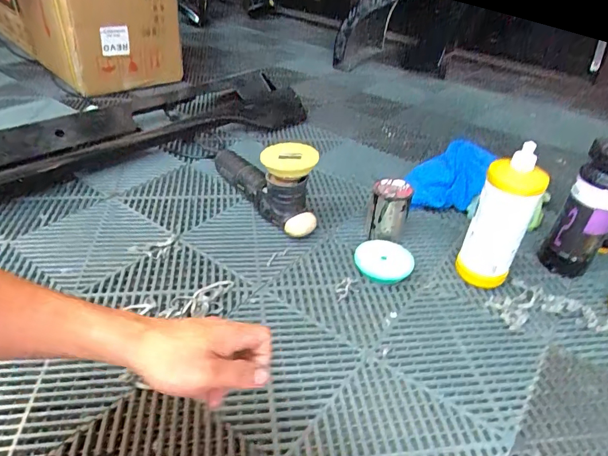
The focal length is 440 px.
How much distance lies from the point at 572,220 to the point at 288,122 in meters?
0.799

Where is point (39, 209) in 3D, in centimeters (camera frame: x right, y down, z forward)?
(-50.9, -3.6, 84.5)

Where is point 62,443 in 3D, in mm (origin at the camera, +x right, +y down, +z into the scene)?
(-265, 237, 486)

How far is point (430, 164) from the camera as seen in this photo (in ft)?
3.404

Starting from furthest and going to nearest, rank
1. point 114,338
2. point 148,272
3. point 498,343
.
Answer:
point 148,272, point 498,343, point 114,338

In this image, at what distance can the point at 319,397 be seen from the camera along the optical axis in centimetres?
55.8

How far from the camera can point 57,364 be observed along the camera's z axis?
1.857ft

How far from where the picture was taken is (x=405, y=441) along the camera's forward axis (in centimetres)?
52.5

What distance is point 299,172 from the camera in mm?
762

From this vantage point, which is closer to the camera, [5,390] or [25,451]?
[25,451]

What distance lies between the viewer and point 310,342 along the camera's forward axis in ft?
2.049

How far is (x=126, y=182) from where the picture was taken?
967 millimetres

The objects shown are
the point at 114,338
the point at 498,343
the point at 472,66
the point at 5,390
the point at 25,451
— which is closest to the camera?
the point at 114,338

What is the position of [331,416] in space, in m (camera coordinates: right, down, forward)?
(0.033, 0.230, 0.542)

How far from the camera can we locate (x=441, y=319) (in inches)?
26.73

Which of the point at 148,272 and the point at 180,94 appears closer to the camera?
the point at 148,272

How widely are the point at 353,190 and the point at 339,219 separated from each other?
0.087 meters

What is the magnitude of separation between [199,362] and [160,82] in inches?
56.61

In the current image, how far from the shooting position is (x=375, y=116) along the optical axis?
1336 mm

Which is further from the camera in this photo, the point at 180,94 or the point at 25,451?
the point at 180,94

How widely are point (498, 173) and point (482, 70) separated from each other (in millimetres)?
1917

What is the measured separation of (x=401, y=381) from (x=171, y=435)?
29.7cm

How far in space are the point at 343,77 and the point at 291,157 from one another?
125.7cm
